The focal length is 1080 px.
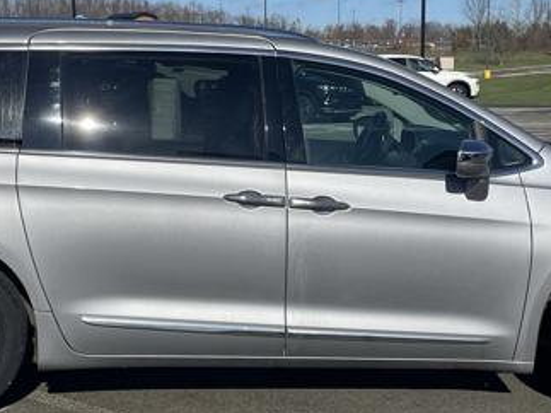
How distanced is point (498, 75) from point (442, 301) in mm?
54391

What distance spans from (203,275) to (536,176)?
5.28 ft

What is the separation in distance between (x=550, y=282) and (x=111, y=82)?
2207 mm

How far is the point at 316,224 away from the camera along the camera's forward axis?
15.8ft

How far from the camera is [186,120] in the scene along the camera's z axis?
4.90 meters

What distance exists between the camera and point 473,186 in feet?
16.2

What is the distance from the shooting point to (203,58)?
16.3 ft

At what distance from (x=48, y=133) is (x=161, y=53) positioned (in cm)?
63

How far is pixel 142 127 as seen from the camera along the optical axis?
487 cm

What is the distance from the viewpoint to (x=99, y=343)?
4882 mm

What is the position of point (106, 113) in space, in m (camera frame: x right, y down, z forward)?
(-0.77, -0.42, 4.88)

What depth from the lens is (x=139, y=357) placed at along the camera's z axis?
492cm

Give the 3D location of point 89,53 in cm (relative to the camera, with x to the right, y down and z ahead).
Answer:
(-85, -70, 492)

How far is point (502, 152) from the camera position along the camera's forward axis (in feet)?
16.7

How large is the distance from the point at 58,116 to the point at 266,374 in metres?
1.78

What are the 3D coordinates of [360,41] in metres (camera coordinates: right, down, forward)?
(5.75, -11.12, 73.42)

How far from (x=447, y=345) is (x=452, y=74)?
32.8 metres

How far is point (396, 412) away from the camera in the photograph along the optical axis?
5109 millimetres
